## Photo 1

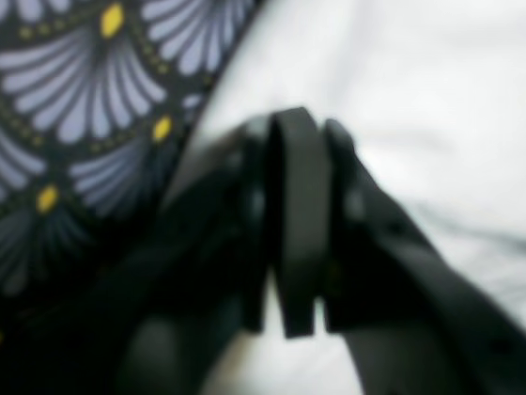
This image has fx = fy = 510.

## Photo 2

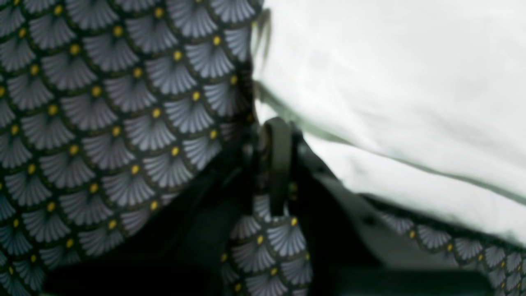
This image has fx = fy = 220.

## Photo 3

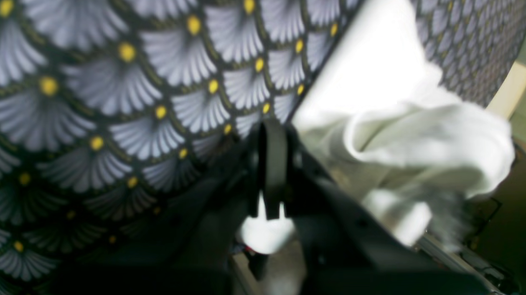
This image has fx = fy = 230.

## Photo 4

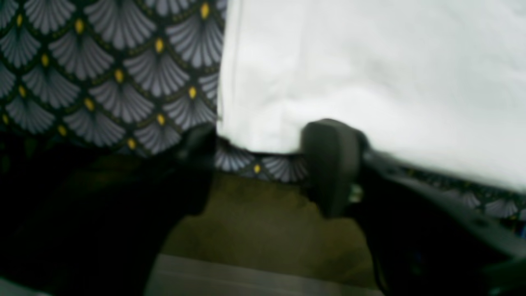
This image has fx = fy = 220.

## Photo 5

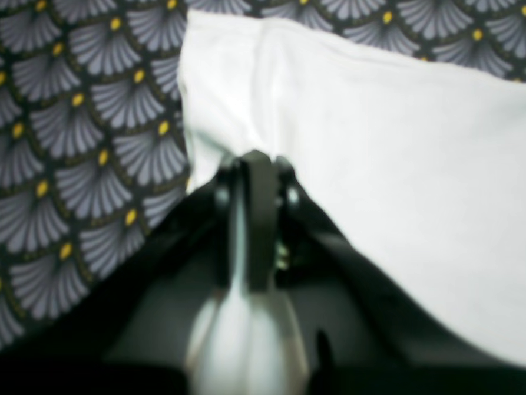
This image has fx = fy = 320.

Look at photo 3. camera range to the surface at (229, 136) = 5.2 inches.
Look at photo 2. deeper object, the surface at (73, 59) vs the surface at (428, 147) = The surface at (428, 147).
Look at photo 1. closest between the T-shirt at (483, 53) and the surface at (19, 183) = The surface at (19, 183).
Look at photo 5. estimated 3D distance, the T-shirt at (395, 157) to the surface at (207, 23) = 4.1 inches.
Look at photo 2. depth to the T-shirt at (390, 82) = 6.7 inches.
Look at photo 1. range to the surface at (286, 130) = 3.9 inches.
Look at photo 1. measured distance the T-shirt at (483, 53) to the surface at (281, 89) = 2.2 inches.
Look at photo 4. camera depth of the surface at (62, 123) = 5.1 inches.
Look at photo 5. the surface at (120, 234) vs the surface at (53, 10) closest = The surface at (120, 234).
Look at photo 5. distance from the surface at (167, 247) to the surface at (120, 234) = 2.5 inches.
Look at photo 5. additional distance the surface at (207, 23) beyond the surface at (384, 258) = 0.8 inches.
